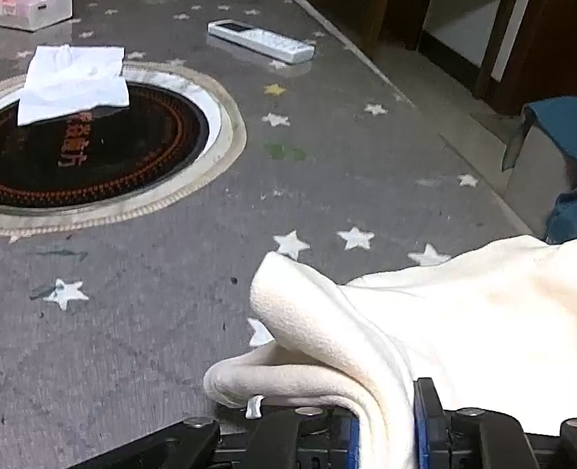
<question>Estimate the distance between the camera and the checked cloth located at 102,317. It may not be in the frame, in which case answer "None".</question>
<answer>None</answer>
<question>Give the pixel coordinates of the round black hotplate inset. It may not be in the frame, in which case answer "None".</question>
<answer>80,156</answer>
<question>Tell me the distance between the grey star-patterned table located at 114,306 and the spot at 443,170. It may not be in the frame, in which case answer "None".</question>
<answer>Just about 30.1 cm.</answer>
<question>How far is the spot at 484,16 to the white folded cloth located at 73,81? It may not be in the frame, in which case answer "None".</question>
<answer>About 247.3 cm apart.</answer>
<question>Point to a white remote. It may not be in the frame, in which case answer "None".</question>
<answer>260,41</answer>
